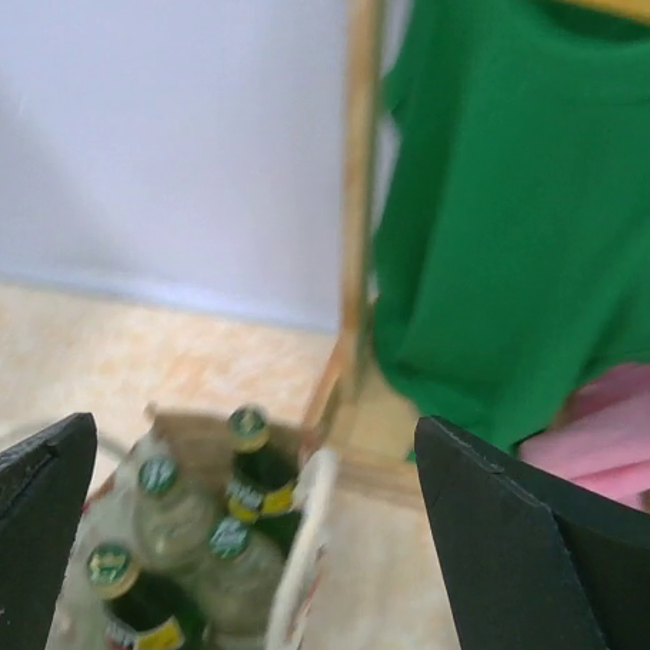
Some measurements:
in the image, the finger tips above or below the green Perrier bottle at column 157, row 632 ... above
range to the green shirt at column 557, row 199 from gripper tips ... 26.8 cm
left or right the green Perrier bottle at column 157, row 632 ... left
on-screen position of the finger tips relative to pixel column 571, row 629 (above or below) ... above
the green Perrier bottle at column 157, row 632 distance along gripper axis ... 0.7 cm
